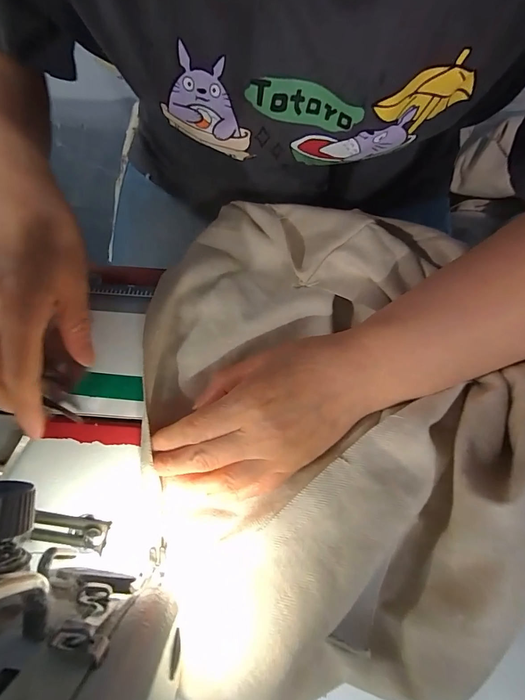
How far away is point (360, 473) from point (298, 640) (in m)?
0.09

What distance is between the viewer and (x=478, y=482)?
18.9 centimetres

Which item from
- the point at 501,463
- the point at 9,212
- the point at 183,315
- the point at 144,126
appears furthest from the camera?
the point at 144,126

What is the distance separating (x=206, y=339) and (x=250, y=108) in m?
0.14

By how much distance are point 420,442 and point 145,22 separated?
0.28 m

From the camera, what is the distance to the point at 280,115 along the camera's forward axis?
0.724 ft

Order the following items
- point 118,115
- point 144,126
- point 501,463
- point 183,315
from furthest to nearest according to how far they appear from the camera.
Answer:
point 118,115 → point 144,126 → point 183,315 → point 501,463

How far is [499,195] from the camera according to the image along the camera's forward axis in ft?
1.79

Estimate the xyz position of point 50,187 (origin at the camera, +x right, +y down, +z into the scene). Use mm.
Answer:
(-127, -96, 207)

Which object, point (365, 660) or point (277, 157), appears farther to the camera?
point (277, 157)

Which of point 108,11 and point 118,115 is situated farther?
point 118,115

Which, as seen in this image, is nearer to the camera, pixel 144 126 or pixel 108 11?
pixel 108 11

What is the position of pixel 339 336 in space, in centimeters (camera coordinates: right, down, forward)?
(4.8, -0.8, 22.9)

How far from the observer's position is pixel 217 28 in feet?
0.61

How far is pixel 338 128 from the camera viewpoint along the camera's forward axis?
0.22 metres

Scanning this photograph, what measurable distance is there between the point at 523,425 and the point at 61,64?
0.41 metres

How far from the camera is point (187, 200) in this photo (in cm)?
41.0

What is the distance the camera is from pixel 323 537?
211mm

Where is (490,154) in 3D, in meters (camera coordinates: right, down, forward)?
(0.320, -0.275, 0.526)

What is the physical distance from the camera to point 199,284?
26.6cm

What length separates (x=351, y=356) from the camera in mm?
214

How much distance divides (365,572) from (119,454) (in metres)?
0.17

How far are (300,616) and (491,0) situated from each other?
0.31 meters
